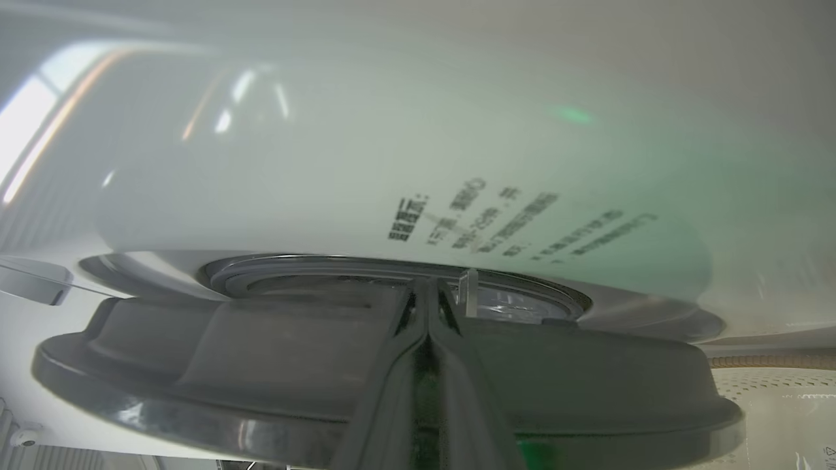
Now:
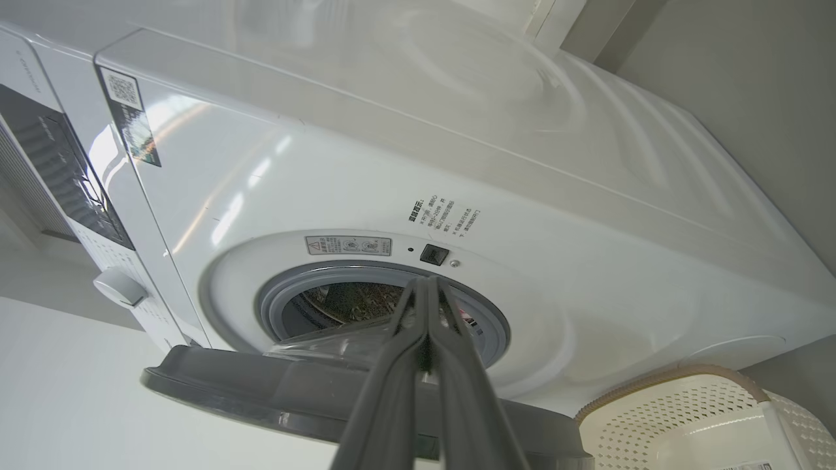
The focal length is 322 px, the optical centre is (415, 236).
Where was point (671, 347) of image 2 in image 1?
out of view
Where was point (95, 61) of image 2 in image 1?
out of view
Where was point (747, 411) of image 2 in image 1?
out of view
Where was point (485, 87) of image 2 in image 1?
out of view
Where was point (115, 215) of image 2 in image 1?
out of view
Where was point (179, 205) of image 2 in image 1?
out of view
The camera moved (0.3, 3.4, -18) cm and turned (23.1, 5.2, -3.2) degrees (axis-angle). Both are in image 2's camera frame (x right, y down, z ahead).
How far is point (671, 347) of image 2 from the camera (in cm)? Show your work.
Match in image 1: out of view, so can't triangulate
Estimated depth ≈ 34.2 cm
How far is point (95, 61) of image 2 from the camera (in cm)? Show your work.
Match in image 1: out of view, so can't triangulate
Estimated depth ≈ 16.3 cm
